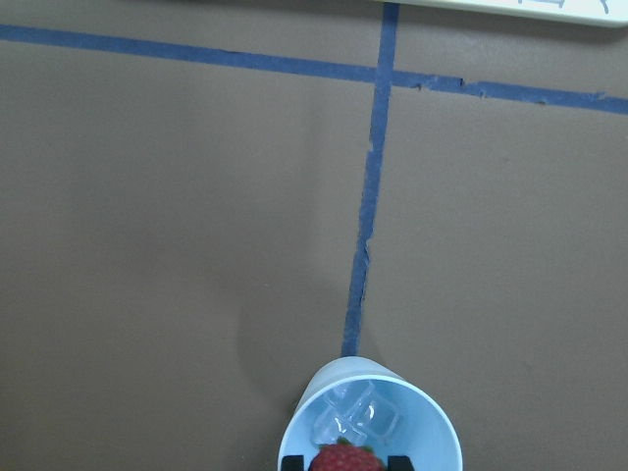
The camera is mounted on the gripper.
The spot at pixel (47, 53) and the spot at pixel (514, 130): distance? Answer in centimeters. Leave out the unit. 29.0
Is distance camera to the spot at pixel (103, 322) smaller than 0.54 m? Yes
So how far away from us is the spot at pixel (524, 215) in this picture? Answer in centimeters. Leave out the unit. 27.6
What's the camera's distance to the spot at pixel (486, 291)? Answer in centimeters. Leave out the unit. 27.5
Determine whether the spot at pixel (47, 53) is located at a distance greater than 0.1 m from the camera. Yes
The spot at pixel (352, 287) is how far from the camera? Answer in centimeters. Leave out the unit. 27.4
